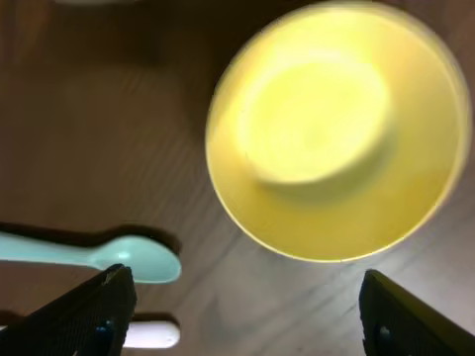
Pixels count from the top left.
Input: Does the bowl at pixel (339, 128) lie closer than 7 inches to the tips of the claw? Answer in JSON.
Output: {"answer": true}
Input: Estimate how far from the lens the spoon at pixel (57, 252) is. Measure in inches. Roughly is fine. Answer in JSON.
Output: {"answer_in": 8}
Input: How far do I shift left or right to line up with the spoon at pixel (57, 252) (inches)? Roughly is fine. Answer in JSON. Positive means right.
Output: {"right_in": -5}
